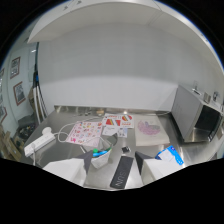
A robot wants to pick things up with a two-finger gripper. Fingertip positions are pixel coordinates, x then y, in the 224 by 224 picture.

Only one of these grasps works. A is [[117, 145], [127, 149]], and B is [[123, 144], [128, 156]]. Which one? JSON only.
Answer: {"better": "B", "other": "finger_hits_object"}

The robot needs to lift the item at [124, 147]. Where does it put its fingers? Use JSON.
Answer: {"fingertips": [[120, 151], [131, 149]]}

